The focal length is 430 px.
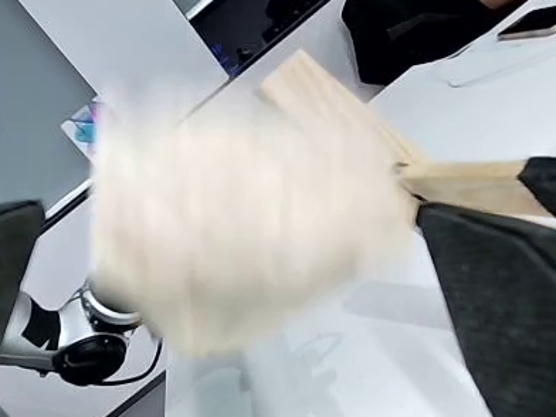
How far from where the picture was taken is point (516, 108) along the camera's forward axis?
21.49 inches

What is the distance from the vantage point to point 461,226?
0.289 feet

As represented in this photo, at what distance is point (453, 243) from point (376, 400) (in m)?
0.266

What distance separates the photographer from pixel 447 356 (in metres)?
0.318

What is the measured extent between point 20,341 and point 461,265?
1.394 ft

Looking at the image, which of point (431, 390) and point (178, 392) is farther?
point (178, 392)

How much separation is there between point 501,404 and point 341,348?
1.049 feet

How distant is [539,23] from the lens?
702mm

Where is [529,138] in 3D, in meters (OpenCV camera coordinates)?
(0.251, -0.072, 0.478)

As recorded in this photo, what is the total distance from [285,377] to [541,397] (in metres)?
0.352

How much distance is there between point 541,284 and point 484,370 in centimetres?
2.4

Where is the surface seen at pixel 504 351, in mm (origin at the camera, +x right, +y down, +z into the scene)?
(36, 23, 77)

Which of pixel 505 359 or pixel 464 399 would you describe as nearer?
pixel 505 359

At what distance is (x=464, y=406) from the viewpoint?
0.282m

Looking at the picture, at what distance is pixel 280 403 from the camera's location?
373mm

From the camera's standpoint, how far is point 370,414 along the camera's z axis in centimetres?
31.5

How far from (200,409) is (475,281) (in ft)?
1.346

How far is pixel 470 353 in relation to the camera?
3.47 inches

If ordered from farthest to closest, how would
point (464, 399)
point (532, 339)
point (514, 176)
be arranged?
point (464, 399)
point (514, 176)
point (532, 339)

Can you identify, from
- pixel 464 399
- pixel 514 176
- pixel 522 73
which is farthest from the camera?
pixel 522 73

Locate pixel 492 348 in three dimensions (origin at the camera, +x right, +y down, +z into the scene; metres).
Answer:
(0.036, 0.024, 0.080)

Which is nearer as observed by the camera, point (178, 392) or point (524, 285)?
point (524, 285)

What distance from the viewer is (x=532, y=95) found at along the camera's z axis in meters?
0.550
